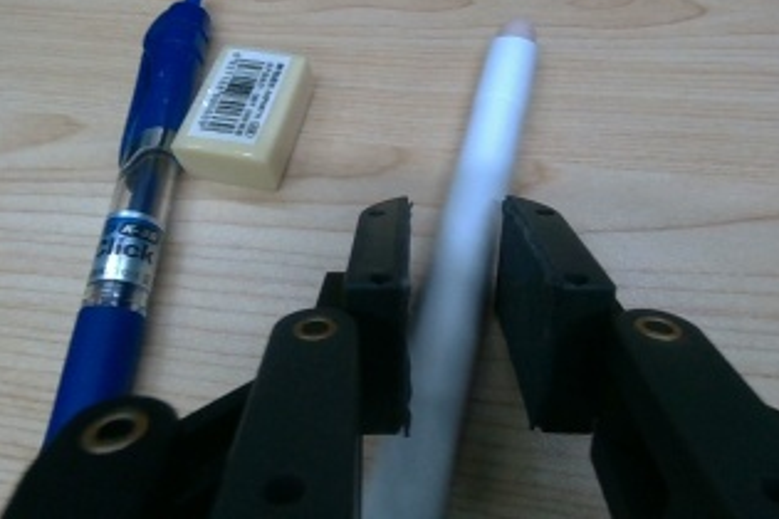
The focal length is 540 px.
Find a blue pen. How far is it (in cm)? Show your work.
Pixel: (100, 371)
Opposite edges: (109, 212), (164, 225)
Span in pixels = √((164 - 109)² + (225 - 212)²) = 57 px
Actual span ≈ 1.1 cm
Depth = focal length · actual span / span in pixels = 540 · 1.1 / 57 = 10.4 cm
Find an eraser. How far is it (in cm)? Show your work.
Pixel: (241, 127)
Opposite edges: (221, 181), (266, 51)
Span in pixels = √((266 - 221)² + (181 - 51)²) = 138 px
Actual span ≈ 3.3 cm
Depth = focal length · actual span / span in pixels = 540 · 3.3 / 138 = 12.9 cm
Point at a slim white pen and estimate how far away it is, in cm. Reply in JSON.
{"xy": [409, 485], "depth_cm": 7.7}
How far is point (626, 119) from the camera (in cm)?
13.4
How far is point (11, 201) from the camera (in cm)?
12.5
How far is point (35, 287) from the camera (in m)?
0.11
